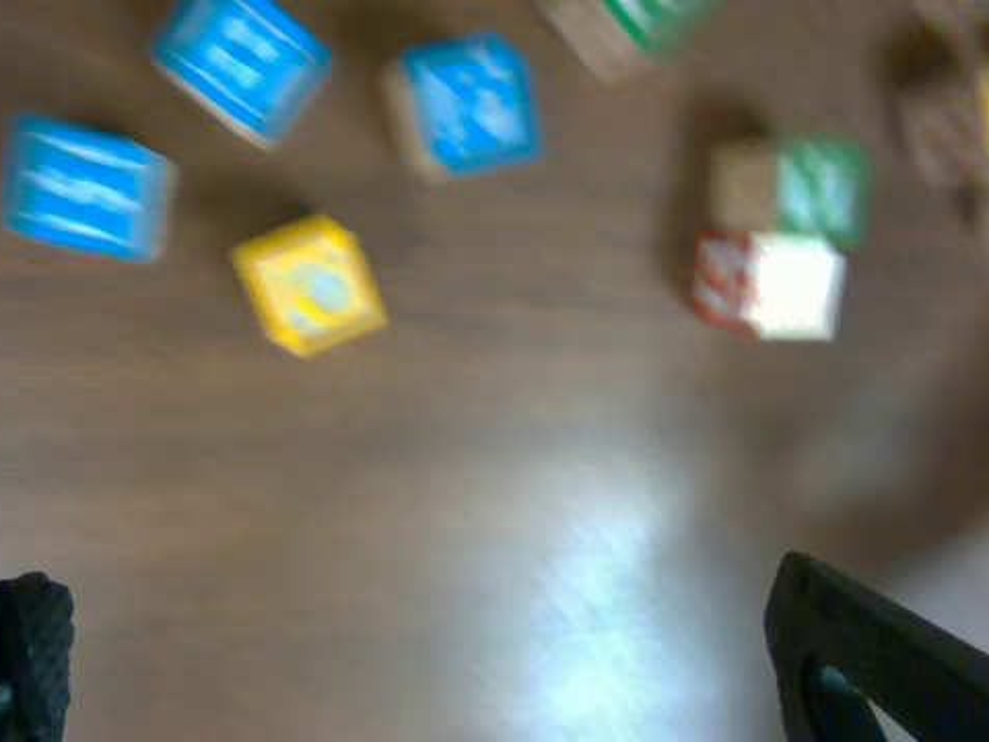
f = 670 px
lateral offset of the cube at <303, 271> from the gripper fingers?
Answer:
Left: 2.7 cm.
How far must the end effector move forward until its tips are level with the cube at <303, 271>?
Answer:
Roughly 11.7 cm.
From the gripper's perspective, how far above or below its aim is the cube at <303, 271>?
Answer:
Up: 1.3 cm.
